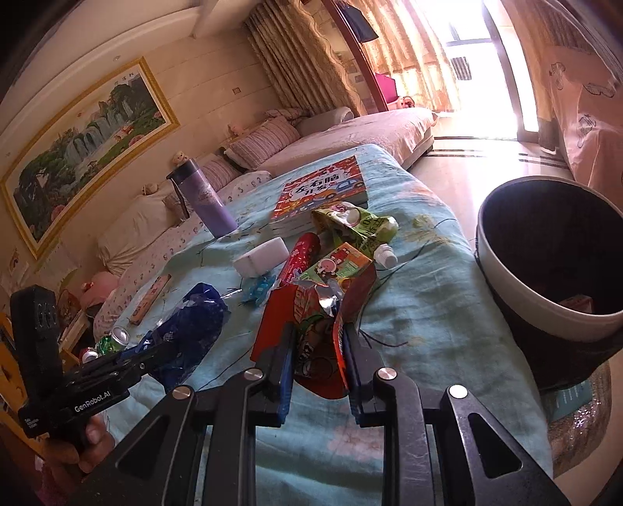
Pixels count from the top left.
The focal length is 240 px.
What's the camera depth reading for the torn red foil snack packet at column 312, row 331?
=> 113 mm
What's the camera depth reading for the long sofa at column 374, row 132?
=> 1198 mm
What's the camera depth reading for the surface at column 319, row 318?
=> 111 mm
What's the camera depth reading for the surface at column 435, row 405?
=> 64 mm
